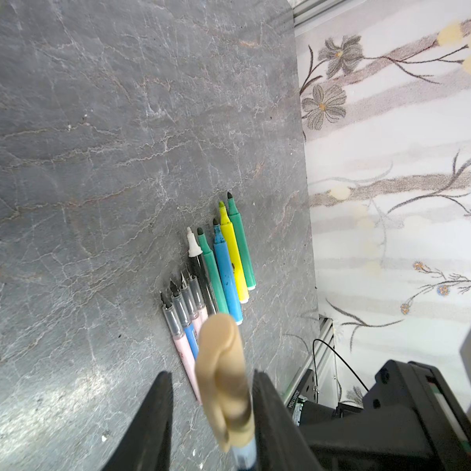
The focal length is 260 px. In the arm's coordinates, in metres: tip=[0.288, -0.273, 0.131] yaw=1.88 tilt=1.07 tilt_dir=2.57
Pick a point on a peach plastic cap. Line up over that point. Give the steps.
Peach plastic cap: at (220, 367)
Going straight down, the gripper lands at: (52, 337)
Error right in the image ~ -0.019 m (as if seen from straight overhead; perspective puts the point's pixel right of the landing spot)
Error up in the image ~ 0.014 m (as if seen from straight overhead; perspective puts the point's pixel below the landing spot)
Image right, in the arm's axes = (cos(yaw), sin(yaw)) = (cos(1.88), sin(1.88)) = (-0.304, 0.953)
Image up, in the arm's axes = (-sin(yaw), cos(yaw)) = (-0.953, -0.304)
Move = error right * image right + error up * image up = -0.019 * (-0.304, 0.953) + 0.014 * (-0.953, -0.304) = (-0.008, -0.022) m
Goal = tip + move = (0.288, -0.273) + (-0.008, -0.022) = (0.280, -0.295) m
Length of the move = sqrt((-0.008)**2 + (-0.022)**2) = 0.023 m
Lined up before the move (within 0.02 m)? 0.023 >= 0.02, so no
